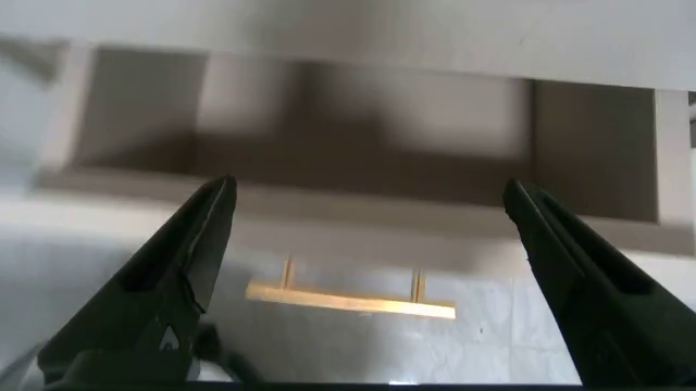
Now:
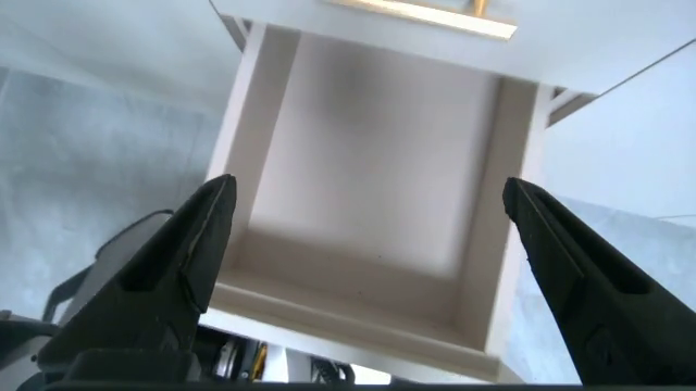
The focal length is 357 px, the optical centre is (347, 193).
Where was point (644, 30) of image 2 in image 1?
out of view
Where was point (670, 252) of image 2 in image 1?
out of view
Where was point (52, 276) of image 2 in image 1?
out of view
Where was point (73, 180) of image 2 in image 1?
out of view
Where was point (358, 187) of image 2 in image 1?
[335, 284]
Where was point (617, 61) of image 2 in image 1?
out of view
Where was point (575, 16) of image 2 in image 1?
out of view
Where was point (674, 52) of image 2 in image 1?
out of view
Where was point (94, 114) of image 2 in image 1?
out of view
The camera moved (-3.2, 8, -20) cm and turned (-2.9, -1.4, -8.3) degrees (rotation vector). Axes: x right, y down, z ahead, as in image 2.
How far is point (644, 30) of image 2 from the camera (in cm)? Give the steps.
Same point in image 1: out of view, so can't triangulate
Depth ~ 24.2 cm
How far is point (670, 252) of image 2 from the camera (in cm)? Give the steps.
Same point in image 1: out of view, so can't triangulate
Depth ~ 88.3 cm
